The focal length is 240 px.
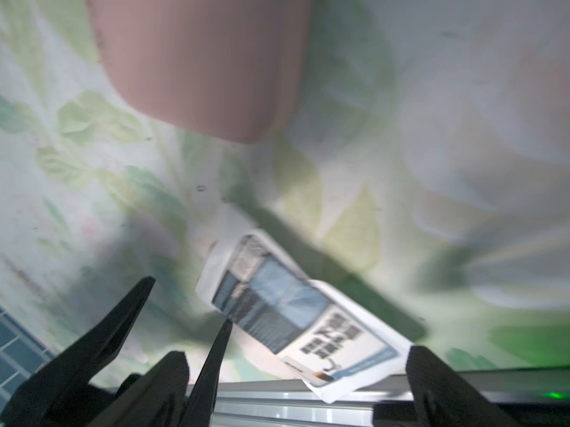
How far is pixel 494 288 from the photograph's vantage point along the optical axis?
0.10 m

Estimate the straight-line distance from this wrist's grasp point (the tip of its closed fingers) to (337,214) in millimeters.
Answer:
60

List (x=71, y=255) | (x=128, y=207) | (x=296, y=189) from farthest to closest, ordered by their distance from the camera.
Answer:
(x=71, y=255), (x=128, y=207), (x=296, y=189)

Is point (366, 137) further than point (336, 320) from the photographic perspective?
No

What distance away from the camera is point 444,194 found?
0.296 ft

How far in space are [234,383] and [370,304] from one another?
0.20 m

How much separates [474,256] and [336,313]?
0.07 metres

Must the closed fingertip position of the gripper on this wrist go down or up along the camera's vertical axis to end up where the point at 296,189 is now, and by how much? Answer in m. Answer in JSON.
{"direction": "up", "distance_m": 0.064}

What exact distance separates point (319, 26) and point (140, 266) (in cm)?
22.0

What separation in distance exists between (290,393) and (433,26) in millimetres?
248

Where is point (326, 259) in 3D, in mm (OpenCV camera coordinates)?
(22, 23, 127)

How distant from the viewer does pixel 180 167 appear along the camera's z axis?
0.14 metres

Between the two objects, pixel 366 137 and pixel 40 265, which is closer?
pixel 366 137

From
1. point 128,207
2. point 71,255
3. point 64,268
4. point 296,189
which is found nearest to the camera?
point 296,189

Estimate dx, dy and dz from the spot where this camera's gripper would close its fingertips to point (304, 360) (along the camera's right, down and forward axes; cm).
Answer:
(1.0, 3.8, 6.2)

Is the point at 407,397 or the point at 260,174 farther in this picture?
the point at 407,397

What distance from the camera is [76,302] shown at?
0.34 meters

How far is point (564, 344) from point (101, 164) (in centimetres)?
26.9

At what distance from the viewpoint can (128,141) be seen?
0.15 metres

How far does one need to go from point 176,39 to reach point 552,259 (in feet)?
0.48

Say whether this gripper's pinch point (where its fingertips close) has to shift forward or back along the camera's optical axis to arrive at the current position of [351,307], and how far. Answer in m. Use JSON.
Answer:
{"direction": "forward", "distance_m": 0.032}

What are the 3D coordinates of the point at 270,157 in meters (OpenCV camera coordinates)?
(-0.007, -0.024, 0.114)

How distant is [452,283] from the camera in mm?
105

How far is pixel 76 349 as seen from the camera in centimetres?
14.7

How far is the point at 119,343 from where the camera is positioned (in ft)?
0.56

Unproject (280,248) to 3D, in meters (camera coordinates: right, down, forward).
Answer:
(-0.002, 0.018, 0.134)

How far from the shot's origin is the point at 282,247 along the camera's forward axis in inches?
5.32
